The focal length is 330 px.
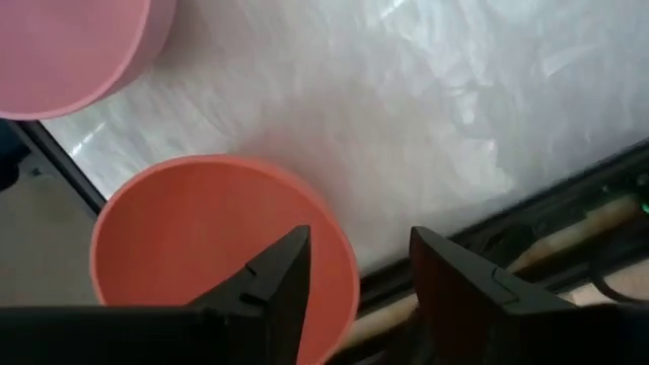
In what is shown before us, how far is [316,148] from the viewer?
214mm

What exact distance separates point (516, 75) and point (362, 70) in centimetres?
9.3

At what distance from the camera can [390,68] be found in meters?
0.199

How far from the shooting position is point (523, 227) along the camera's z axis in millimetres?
214

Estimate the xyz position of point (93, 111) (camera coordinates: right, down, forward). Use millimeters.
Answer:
(-153, -48, 212)

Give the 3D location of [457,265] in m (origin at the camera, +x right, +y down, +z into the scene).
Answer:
(0.030, 0.019, 0.076)

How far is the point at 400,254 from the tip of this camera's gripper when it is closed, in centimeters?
13.6

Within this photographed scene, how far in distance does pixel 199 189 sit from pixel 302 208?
2.60 inches

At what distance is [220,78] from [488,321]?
0.639ft

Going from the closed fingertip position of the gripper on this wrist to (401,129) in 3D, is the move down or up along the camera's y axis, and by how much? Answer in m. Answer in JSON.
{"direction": "up", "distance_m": 0.054}

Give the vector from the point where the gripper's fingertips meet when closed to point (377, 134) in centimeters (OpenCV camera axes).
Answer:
(2.1, -5.1, 10.1)

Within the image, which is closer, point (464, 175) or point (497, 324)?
point (497, 324)

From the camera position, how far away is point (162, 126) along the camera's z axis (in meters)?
0.214

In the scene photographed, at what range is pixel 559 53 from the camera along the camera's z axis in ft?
0.633

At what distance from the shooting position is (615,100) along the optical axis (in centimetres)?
19.9

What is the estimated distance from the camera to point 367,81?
201 millimetres

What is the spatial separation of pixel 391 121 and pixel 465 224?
88mm

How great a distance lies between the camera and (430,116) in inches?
8.10

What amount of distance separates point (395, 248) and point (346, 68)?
0.127 m

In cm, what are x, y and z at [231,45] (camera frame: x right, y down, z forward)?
(-5.8, -8.5, 19.8)

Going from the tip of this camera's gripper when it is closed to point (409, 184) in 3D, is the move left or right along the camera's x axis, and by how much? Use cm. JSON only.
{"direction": "right", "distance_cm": 4.3}

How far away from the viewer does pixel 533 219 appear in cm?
21.3

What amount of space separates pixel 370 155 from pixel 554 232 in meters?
0.131
